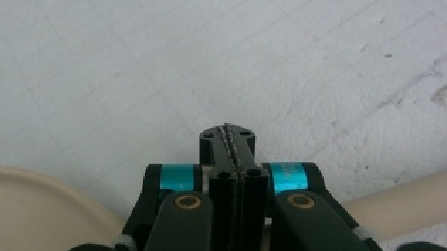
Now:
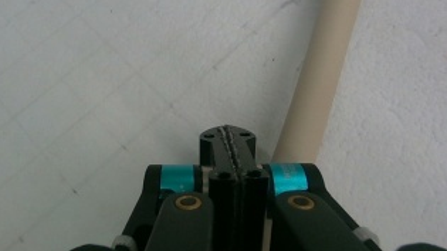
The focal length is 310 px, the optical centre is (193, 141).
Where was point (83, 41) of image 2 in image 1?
[159, 119]
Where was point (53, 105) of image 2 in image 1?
[120, 183]
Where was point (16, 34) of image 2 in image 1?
[96, 104]
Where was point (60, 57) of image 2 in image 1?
[135, 133]
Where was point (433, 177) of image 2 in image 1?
out of view
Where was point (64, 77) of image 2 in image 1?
[136, 154]
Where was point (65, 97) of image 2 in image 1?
[134, 176]
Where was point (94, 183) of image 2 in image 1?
out of view
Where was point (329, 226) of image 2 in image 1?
on the gripper
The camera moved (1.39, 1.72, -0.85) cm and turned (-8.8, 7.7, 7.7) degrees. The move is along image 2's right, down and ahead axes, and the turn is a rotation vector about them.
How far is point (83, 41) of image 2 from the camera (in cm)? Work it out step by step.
Same point in image 1: (159, 119)
Lens distortion: small
Corrected for the turn = (159, 119) rotated by (8.8, -7.7, -7.7) degrees = (109, 77)
Parallax in y = 77 − 41 = 36 px
Pixels from centre = 77 − 141 = -64 px
Depth = (focal length × move down − pixels from centre × move ahead) / parallax = (310 × 1.72 − (-64) × (-0.85)) / 36 = (533.2 − 54.4) / 36 = 478.8 / 36 = 13.3 cm
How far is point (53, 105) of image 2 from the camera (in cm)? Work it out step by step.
Same point in image 1: (120, 183)
Lens distortion: small
Corrected for the turn = (120, 183) rotated by (8.8, -7.7, -7.7) degrees = (79, 148)
Parallax in y = 148 − 105 = 43 px
Pixels from centre = 148 − 141 = 7 px
Depth = (focal length × move down − pixels from centre × move ahead) / parallax = (310 × 1.72 − 7 × (-0.85)) / 43 = (533.2 − (-5.95)) / 43 = 539.15 / 43 = 12.5 cm
